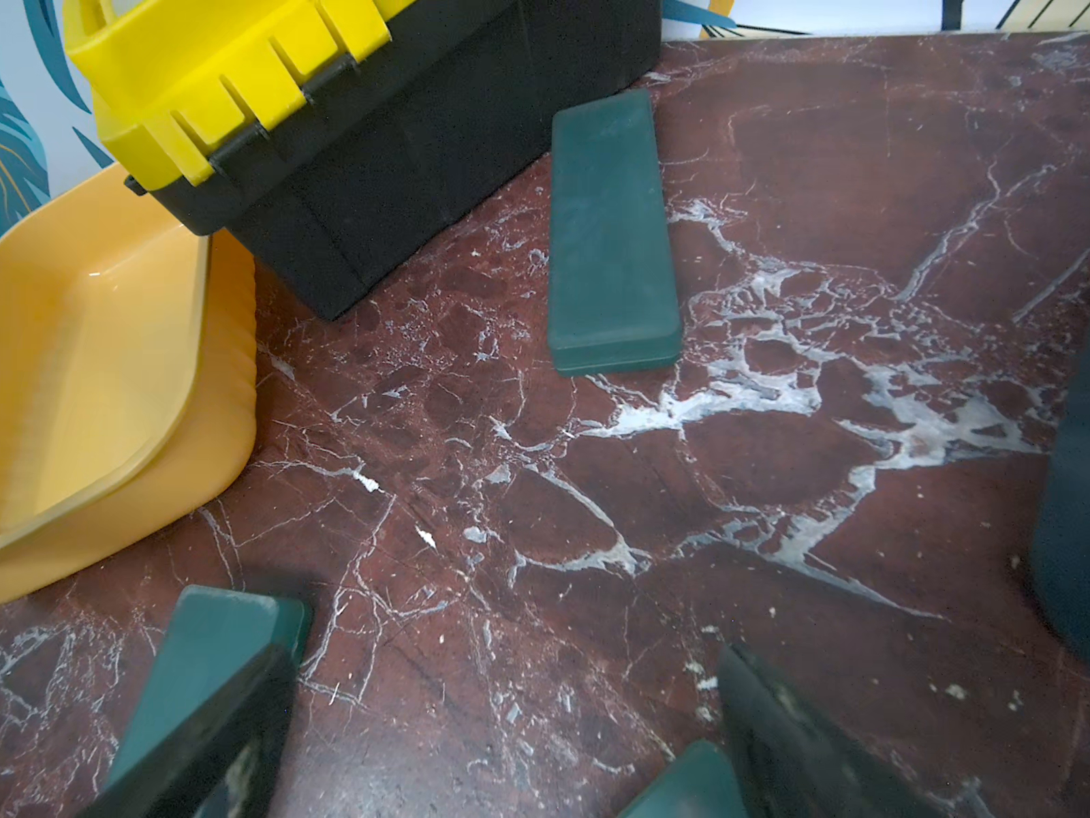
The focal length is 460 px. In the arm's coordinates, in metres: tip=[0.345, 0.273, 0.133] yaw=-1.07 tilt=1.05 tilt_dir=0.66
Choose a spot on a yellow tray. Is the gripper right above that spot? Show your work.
Yellow tray: at (79, 427)
Spot straight below the gripper: (581, 691)
Offset right in the picture ~ -0.394 m
Offset up in the picture ~ 0.176 m
Picture right, in the arm's axes = (cos(yaw), sin(yaw)) = (cos(-1.07), sin(-1.07)) = (0.480, -0.877)
Picture up, in the arm's axes = (-sin(yaw), cos(yaw)) = (0.877, 0.480)
Move = offset right * picture right + offset up * picture up = -0.394 * (0.480, -0.877) + 0.176 * (0.877, 0.480) = (-0.035, 0.430) m
New position = tip + move = (0.345, 0.273) + (-0.035, 0.430) = (0.310, 0.703) m
Distance to move = sqrt((-0.035)**2 + 0.430**2) = 0.431 m
Lined up (within 0.02 m)? 0.431 >= 0.02, so no
